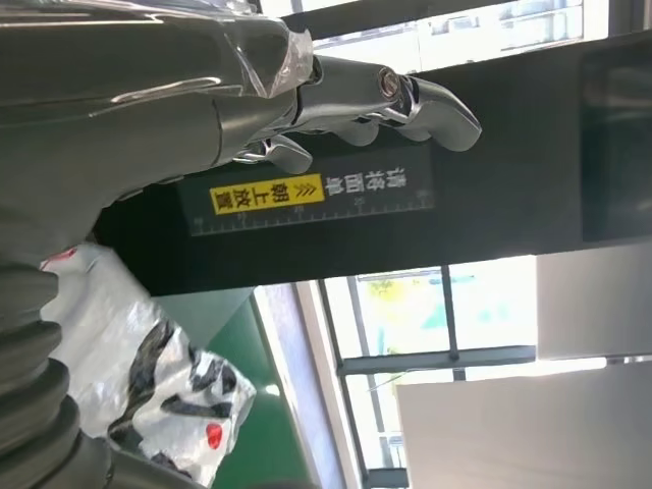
Say the depth of the spot at pixel (552, 240). Answer in feet.
1.0 feet
quick q: the spot at pixel (616, 371) under 15 feet from the cam? (yes/no)
Yes
is the spot at pixel (621, 285) nearer to camera compared to the spot at pixel (466, 274)
(yes/no)
Yes
Next, the distance between the spot at pixel (555, 265) and the spot at pixel (621, 285). Answer in feet.
1.1 feet
So how far away from us is the spot at pixel (555, 265) in this picture (feet)?
7.0 feet
How far do you reckon the spot at pixel (552, 240) is from the spot at pixel (616, 371) (feet)?
7.9 feet
Distance of the spot at pixel (403, 180) from the lens (feet)?
1.0 feet
